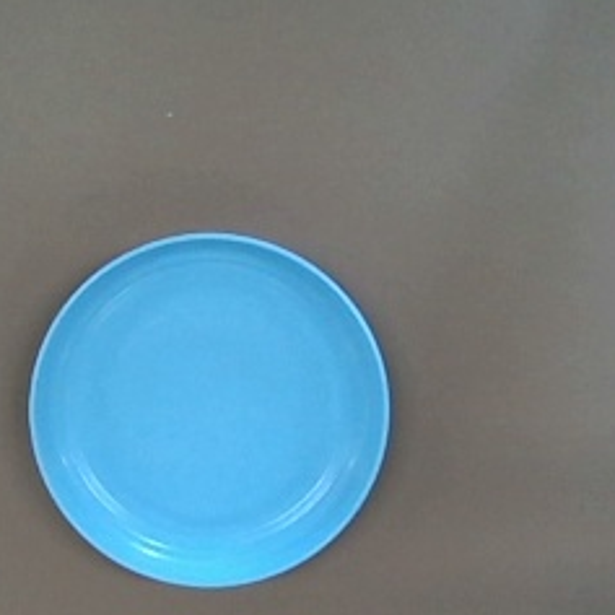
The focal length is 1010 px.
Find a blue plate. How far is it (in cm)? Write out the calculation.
Location: (208, 408)
Opposite edges: (29, 410), (387, 410)
Apparent size = 387 - 29 = 358 px
Physical size ≈ 20.0 cm
Depth = focal length × physical size / apparent size = 1010 × 20.0 / 358 = 56.4 cm
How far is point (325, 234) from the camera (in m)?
0.56
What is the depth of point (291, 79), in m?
0.54
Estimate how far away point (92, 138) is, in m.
0.55
